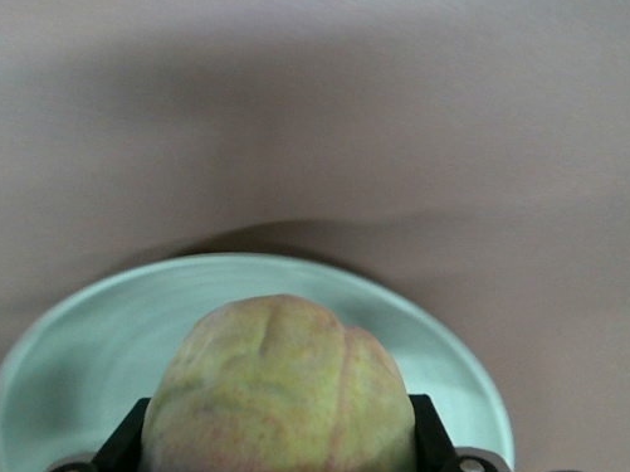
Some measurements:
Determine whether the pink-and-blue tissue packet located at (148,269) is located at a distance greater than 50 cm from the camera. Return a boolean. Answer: I don't see a pink-and-blue tissue packet.
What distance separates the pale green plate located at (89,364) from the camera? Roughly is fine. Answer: 22 cm
